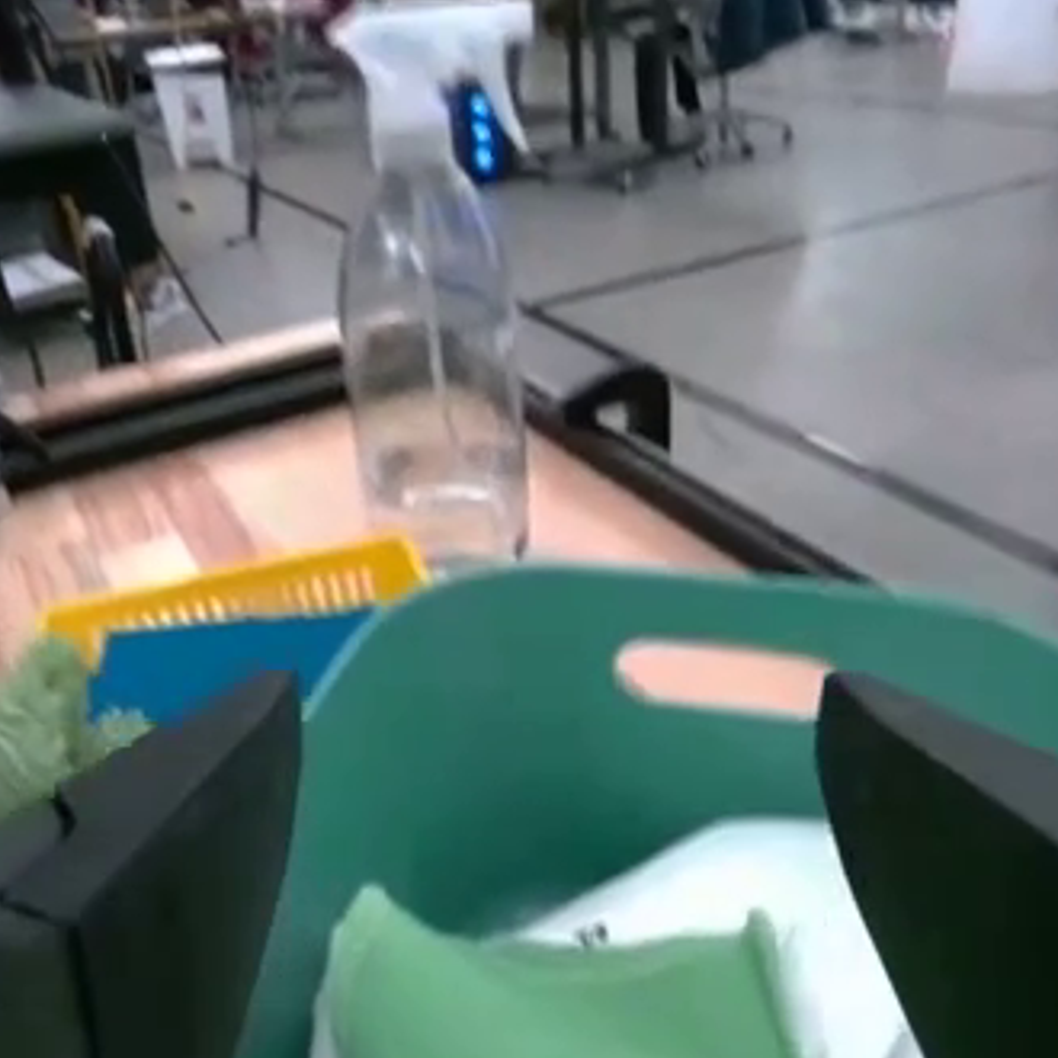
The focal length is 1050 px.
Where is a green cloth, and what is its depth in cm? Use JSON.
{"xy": [476, 1024], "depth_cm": 21.9}
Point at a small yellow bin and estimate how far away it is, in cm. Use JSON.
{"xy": [360, 575], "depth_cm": 43.6}
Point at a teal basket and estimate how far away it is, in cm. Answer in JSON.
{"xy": [504, 780], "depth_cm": 30.9}
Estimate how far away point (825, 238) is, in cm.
400.1
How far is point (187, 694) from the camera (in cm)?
36.9
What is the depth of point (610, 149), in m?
5.13
